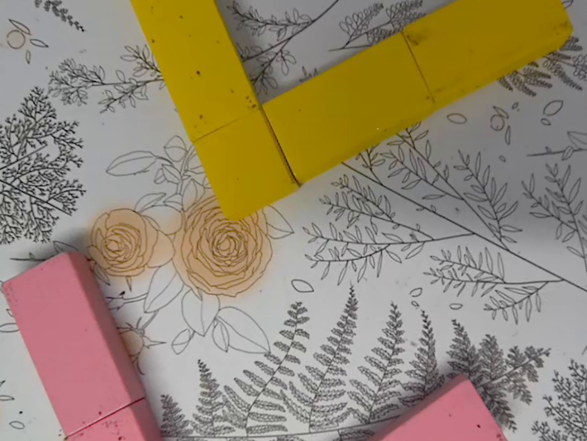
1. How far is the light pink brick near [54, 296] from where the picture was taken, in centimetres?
The camera is 21.5 cm from the light pink brick near [54, 296].
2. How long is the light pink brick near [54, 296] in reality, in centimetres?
About 6.0 cm, I think.
